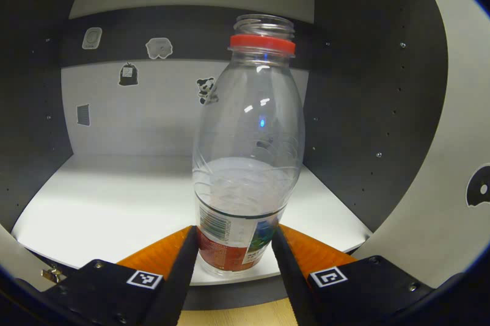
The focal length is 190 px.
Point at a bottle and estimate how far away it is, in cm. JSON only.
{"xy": [248, 143], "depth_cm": 7.8}
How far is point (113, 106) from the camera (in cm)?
30.9
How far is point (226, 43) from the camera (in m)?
0.308
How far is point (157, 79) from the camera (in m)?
0.310
